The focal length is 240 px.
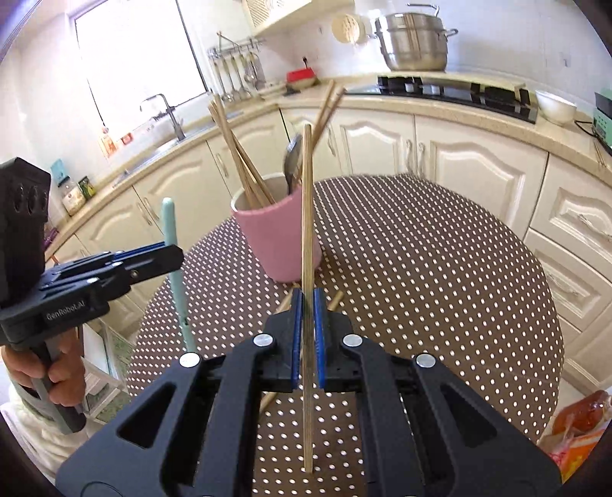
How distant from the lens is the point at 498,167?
433 millimetres

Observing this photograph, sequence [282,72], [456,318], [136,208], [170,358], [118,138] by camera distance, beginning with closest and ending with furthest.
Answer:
1. [456,318]
2. [170,358]
3. [136,208]
4. [118,138]
5. [282,72]

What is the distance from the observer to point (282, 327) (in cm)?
8.8

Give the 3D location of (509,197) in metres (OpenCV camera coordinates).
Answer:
(0.529, -0.101, 0.444)

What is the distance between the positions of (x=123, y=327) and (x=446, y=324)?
1649 millimetres

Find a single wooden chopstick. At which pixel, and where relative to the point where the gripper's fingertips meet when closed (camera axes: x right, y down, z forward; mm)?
(306, 213), offset (-1, -50, 15)

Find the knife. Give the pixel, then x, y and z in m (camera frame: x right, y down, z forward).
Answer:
(178, 292), at (-0.093, 0.040, 0.150)

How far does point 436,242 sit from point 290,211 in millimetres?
188

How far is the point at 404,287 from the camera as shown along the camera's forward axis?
0.784 feet

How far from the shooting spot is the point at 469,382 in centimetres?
14.1

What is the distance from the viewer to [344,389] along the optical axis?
0.065 metres

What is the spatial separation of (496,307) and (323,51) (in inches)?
69.99

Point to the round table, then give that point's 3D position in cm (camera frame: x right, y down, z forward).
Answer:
[439, 260], at (15.7, 2.9, 24.9)

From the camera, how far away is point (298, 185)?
0.772ft

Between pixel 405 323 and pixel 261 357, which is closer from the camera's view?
pixel 261 357

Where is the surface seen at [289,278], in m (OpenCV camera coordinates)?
(-0.022, 0.051, 0.285)

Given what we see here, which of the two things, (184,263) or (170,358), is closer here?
(170,358)

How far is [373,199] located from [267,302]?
23.5 cm

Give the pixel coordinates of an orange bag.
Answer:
(577, 424)

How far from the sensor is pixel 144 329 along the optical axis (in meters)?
0.275

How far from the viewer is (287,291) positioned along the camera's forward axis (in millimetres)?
279
